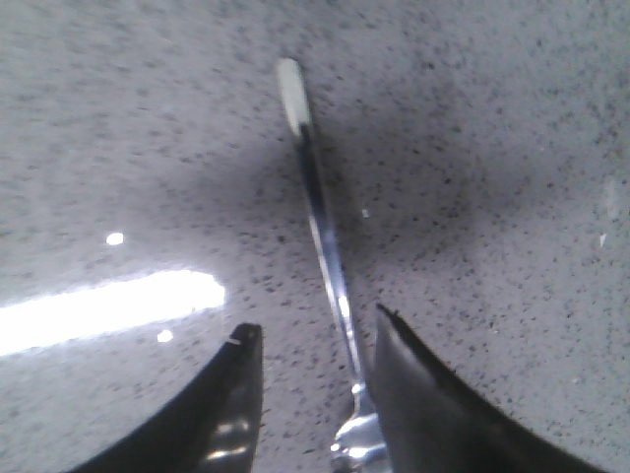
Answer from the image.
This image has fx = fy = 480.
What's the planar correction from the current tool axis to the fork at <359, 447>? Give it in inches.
right 0.7in, then down 3.6in
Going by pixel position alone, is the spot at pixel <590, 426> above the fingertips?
no
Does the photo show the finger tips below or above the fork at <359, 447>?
above
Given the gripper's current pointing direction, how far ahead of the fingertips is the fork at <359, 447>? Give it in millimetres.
approx. 64mm
